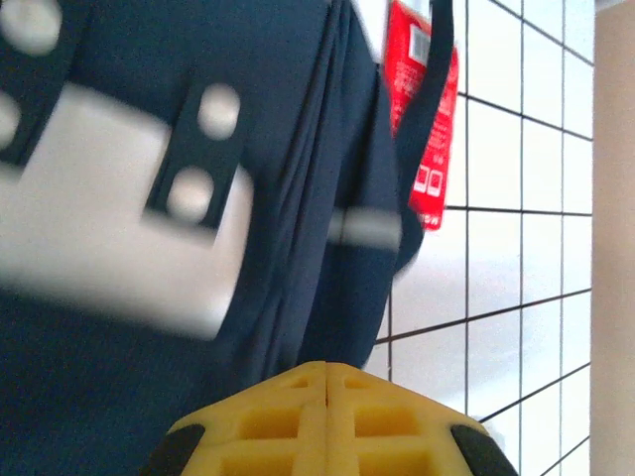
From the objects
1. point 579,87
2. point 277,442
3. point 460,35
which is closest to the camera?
point 277,442

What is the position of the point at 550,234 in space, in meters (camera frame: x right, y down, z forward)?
(0.270, -0.007, 0.449)

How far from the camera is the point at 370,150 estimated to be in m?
0.256

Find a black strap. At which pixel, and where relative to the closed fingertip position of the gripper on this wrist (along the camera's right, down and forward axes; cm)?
(437,89), offset (9.0, -14.7, 19.9)

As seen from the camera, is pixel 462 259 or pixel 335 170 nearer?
pixel 335 170

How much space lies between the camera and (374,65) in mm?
266

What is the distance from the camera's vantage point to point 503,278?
0.389 metres

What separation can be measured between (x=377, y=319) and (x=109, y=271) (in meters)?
0.157

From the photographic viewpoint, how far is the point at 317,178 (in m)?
0.233

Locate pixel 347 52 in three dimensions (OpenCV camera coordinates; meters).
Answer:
(0.020, -0.120, 0.249)

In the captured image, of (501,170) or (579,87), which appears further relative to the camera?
(579,87)

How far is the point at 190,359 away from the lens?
0.197 meters

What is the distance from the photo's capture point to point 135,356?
182 millimetres

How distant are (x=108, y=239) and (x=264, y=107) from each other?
10.6cm

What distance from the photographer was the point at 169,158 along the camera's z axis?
0.191 m

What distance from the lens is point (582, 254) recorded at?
506 millimetres

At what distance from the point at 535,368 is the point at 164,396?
40.5cm
